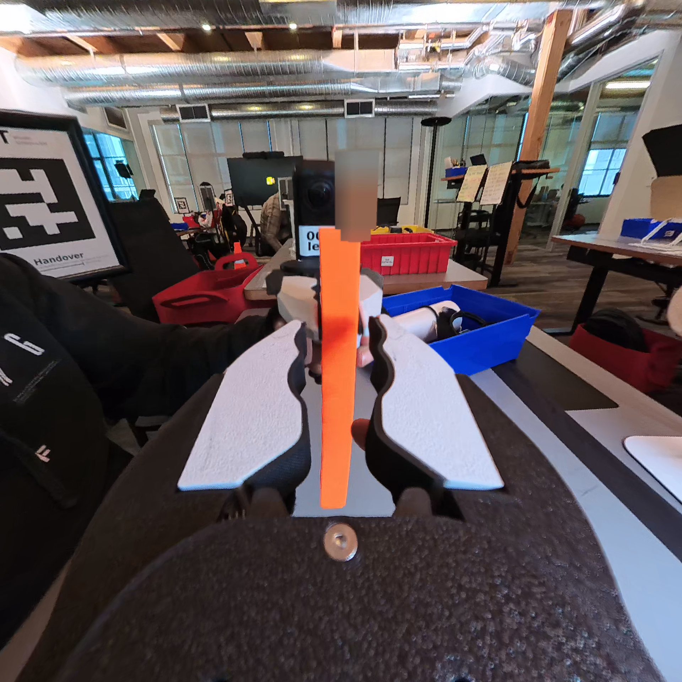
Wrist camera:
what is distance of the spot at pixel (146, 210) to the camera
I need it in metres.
1.104 m
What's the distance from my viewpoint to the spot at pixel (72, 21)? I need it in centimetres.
272.0 cm
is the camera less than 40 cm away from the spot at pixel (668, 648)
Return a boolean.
true
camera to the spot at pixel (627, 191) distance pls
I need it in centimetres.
380.2 cm
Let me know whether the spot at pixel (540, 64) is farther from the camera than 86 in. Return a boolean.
true
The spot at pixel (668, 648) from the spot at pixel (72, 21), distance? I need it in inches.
195.7 in
